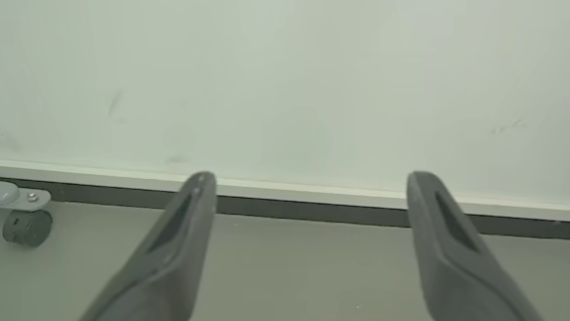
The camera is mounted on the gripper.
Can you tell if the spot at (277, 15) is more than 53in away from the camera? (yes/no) no
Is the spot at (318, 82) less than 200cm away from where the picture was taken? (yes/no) yes
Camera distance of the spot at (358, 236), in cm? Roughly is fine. ~78cm
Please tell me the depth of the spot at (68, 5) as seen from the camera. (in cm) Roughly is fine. ~63cm
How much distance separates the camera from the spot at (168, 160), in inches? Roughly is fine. ~30in
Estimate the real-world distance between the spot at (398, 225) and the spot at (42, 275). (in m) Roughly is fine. ~0.54m
